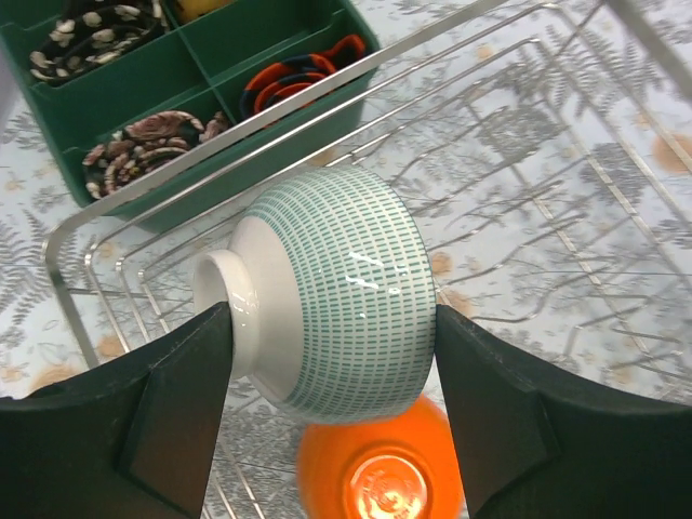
More than 30 inches between the camera and the spot at [400, 148]?
A. Yes
B. No
B
From the camera's point of view, is the spot at [636, 295] or the spot at [493, 502] farther away?
A. the spot at [636, 295]
B. the spot at [493, 502]
A
What's the distance to the spot at [334, 157] from the camera position?
A. 1.6 inches
B. 7.1 inches
C. 14.7 inches
D. 3.4 inches
C
is the spot at [45, 207] more distant from the lens than the spot at [262, 254]
A. Yes
B. No
A
How far is the spot at [168, 212] from where the picture was taken?
A. 90.9 inches
B. 12.5 inches
C. 24.2 inches
D. 46.9 inches
B
I want to know how far the spot at [334, 157] is from the spot at [45, 207].
A. 10.0 inches
B. 5.1 inches
A
